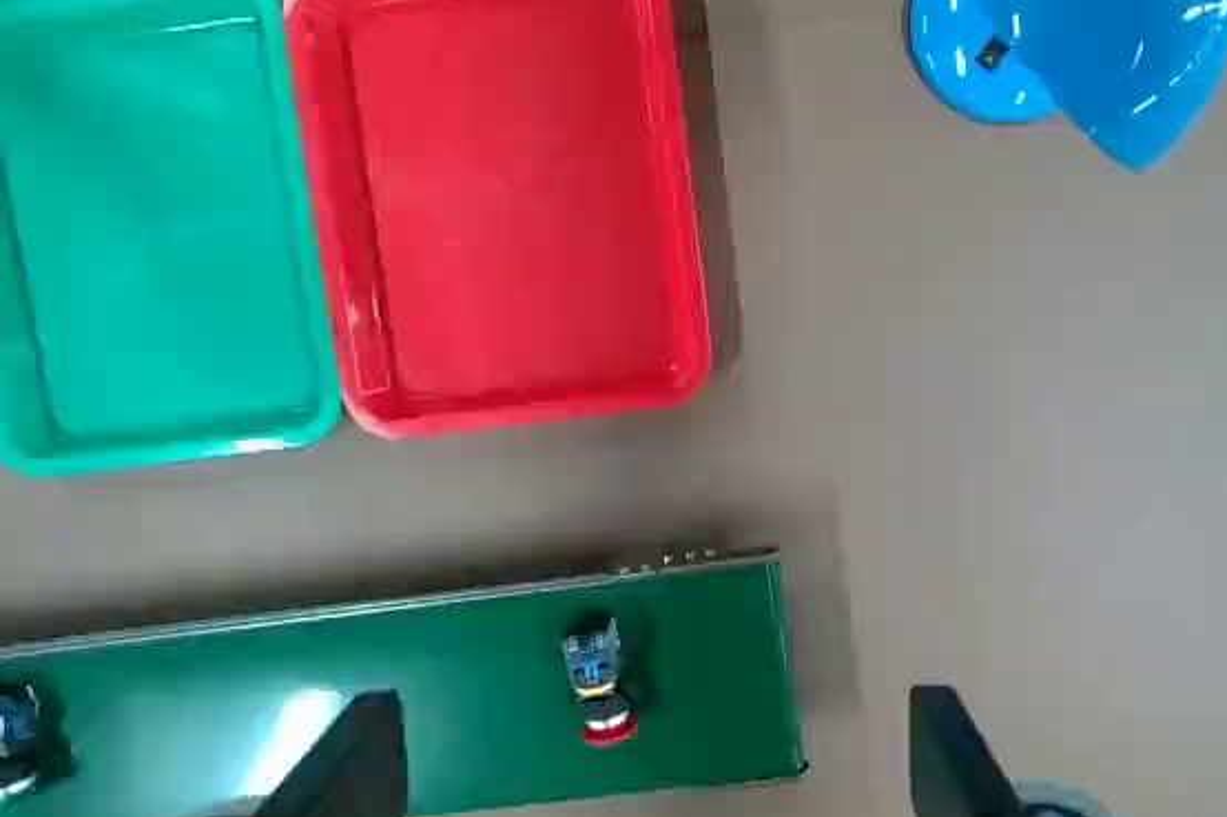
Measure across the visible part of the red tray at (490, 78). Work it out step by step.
Actual span ~ 26.0 cm
Edge pixels: (315, 204), (686, 155)
Span in pixels = sqrt((686 - 315)**2 + (204 - 155)**2) = 374 px
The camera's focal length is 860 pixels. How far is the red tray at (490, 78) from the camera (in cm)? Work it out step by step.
Depth = focal length * actual span / span in pixels = 860 * 26.0 / 374 = 59.8 cm
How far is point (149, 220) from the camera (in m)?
0.624
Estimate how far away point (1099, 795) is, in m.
0.649
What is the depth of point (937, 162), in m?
0.609
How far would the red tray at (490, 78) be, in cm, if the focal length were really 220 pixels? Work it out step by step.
Depth = focal length * actual span / span in pixels = 220 * 26.0 / 374 = 15.3 cm
